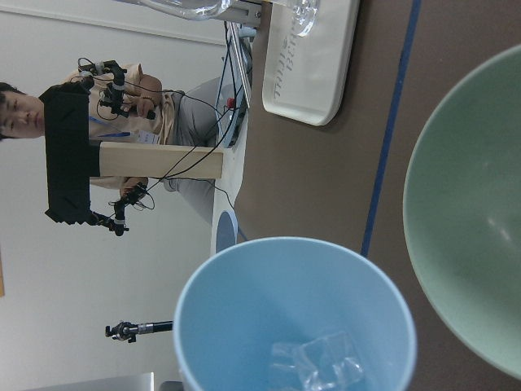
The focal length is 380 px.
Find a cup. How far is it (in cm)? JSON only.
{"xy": [293, 318], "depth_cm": 20.2}
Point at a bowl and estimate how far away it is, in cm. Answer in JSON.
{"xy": [472, 245], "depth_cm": 20.8}
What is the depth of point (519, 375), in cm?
15.0
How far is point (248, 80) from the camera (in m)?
0.939
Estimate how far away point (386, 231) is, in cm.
31.8
